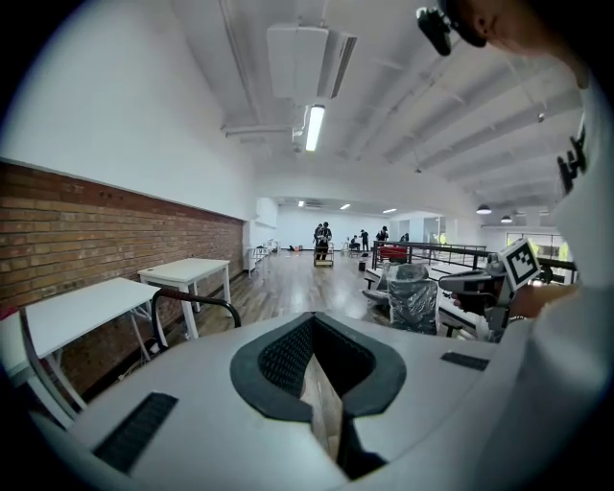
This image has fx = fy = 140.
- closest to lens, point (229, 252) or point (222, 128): point (222, 128)
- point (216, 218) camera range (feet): 7.3
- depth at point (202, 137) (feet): 4.4
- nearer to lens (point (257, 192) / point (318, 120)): point (318, 120)
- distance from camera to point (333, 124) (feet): 8.0
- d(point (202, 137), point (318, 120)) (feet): 5.3
